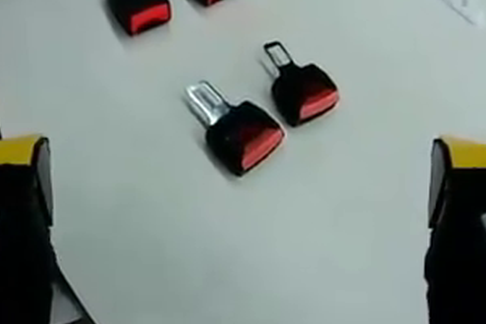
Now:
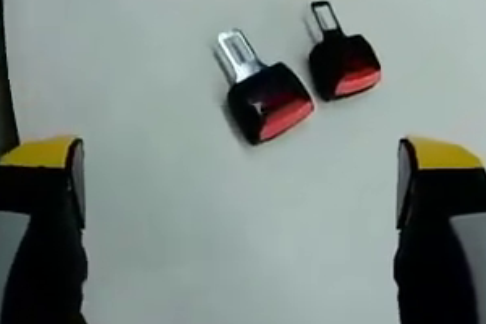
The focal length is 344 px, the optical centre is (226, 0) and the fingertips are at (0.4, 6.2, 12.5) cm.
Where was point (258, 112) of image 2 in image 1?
[235, 147]
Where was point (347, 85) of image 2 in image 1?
[309, 108]
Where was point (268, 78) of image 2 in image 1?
[238, 116]
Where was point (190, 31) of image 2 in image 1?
[160, 89]
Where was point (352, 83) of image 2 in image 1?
[314, 106]
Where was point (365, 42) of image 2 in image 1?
[318, 70]
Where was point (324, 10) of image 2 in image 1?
[277, 49]
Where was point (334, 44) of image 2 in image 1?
[291, 76]
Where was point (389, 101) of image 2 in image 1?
[352, 116]
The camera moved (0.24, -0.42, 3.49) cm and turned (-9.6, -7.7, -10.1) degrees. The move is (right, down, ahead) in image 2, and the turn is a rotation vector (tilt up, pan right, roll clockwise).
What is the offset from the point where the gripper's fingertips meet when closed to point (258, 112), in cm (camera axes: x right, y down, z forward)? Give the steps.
Match in image 1: (235, 147)
Lens distortion: too large to triangulate
Estimated depth ≈ 22.9 cm
Right of the camera ≈ 2.2 cm
Down from the camera ≈ 7.7 cm
From the fingertips = (right, down, depth) − fingertips = (2.2, 7.7, 22.9) − (0.4, 6.2, 12.5) = (1.8, 1.5, 10.4) cm
Between the fingers? no
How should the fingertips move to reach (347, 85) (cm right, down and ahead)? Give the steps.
Match in image 1: (309, 108)
Lens distortion: too large to triangulate
Estimated depth ≈ 25.6 cm
Right of the camera ≈ 9.6 cm
Down from the camera ≈ 6.7 cm
From the fingertips = (right, down, depth) − fingertips = (9.6, 6.7, 25.6) − (0.4, 6.2, 12.5) = (9.2, 0.5, 13.1) cm
Between the fingers? no
